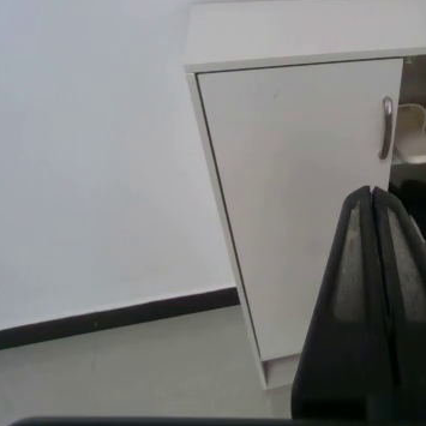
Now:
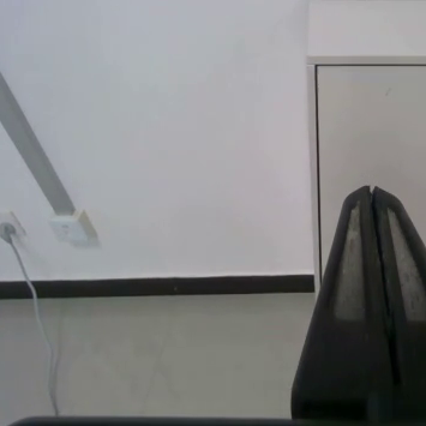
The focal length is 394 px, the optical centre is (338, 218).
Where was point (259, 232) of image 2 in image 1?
[179, 250]
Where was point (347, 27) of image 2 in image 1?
[228, 31]
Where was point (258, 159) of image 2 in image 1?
[165, 174]
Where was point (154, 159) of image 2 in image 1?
[45, 188]
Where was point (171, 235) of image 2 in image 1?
[80, 268]
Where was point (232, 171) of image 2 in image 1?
[138, 190]
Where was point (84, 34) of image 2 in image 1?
out of view
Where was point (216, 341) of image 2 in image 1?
[149, 372]
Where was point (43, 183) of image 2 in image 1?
out of view
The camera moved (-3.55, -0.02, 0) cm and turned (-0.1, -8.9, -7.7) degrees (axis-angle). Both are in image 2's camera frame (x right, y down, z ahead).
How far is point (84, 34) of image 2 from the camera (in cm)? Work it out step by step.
In image 1: out of view, so can't triangulate
Depth by eye ≈ 59.4 cm
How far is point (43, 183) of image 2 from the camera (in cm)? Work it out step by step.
In image 1: out of view, so can't triangulate
Depth by eye ≈ 74.7 cm
